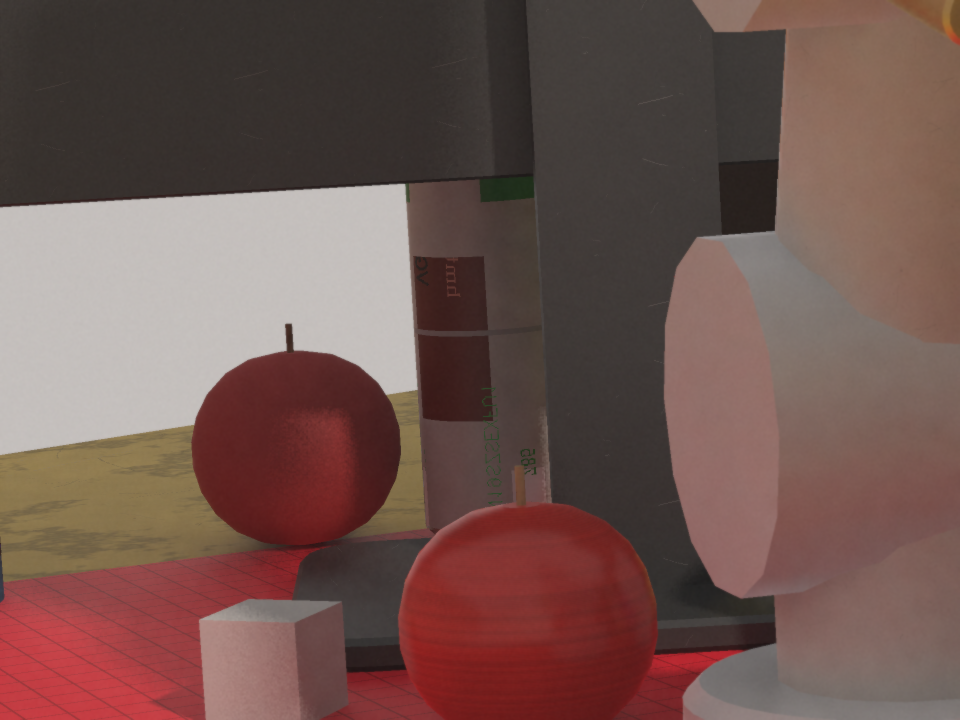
Measured from the camera, the can at (477, 344) is 1184mm away.
Measured from the camera, the cube at (274, 660) is 924mm away.
Measured from the camera, the surface at (493, 386) is 1185mm away.
Measured from the camera, the surface at (959, 39) is 566mm away.
Measured from the camera, the surface at (561, 210) is 1030mm away.
